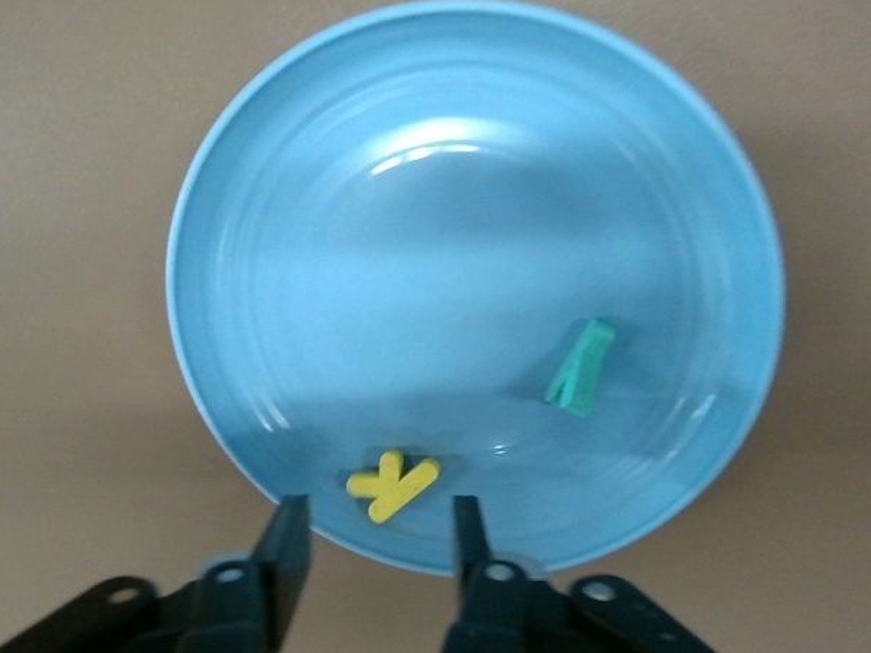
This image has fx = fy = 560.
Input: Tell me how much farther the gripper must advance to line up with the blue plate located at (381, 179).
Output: 30 mm.
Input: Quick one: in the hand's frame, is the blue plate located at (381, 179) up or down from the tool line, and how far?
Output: Up 105 mm.
